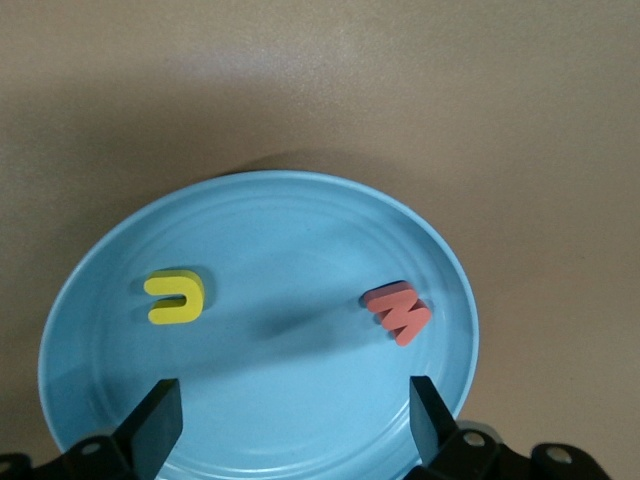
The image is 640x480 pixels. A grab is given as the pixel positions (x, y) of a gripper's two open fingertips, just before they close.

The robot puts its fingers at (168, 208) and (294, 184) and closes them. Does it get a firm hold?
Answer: No

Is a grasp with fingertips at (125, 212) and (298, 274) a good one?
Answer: No

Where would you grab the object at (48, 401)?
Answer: [[278, 137], [278, 228]]

